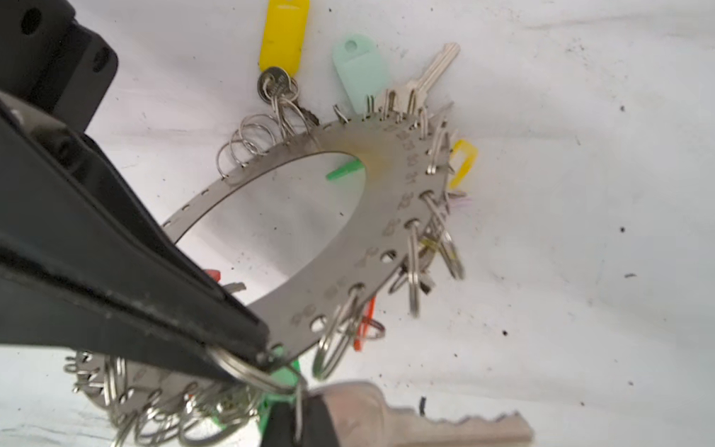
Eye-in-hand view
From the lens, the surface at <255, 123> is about 23.4 centimeters away.
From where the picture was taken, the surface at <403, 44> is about 23.1 centimeters away.
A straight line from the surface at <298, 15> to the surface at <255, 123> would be 5.6 centimeters long.
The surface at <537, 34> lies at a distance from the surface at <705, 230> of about 10.6 centimeters.
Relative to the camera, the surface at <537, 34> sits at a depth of 22.9 centimeters.
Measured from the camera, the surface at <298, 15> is 23.1 centimeters away.
